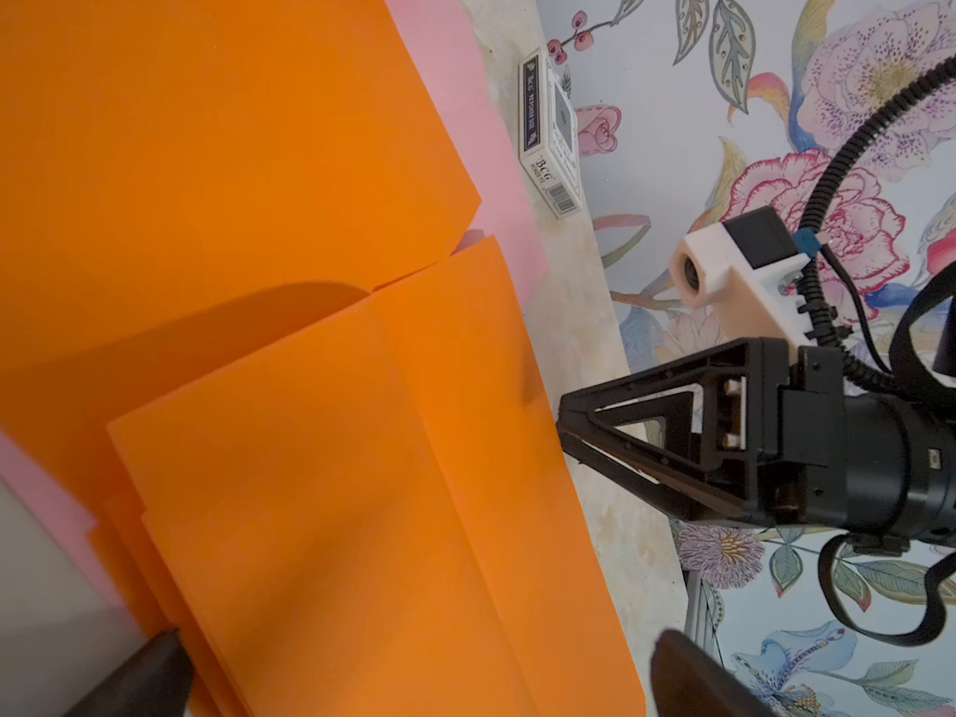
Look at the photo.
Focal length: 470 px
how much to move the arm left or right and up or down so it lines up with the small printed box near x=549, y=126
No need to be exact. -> 9 cm to the right, then 9 cm up.
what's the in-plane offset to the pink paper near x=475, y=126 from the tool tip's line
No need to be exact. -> 3 cm to the right, then 9 cm up.
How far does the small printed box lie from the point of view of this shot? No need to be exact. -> 32 cm.
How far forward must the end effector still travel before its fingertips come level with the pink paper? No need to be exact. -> 23 cm.
